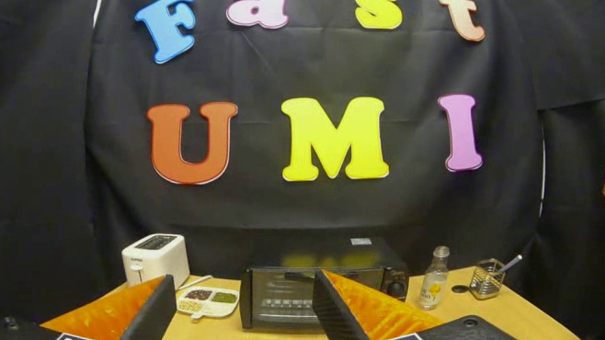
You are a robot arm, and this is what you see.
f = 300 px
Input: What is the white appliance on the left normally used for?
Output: Toasting bread
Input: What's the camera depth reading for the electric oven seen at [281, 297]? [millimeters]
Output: 545 mm
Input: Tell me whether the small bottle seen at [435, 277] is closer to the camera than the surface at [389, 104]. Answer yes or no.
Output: Yes
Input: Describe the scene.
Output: A wooden table holds a white toaster, a divided dish with food-like contents, a black toaster oven, a bottle and a container with a utensil in it. Behind it hangs a black cloth with large colorful letters. Orange and black gripper fingers show at the bottom of the view.
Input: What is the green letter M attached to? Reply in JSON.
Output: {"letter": "M", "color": "yellow, not green", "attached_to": "black cloth"}
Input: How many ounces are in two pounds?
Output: 32 ounces
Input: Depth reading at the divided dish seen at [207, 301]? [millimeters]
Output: 649 mm
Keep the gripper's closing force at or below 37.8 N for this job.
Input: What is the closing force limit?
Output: 37.8 N
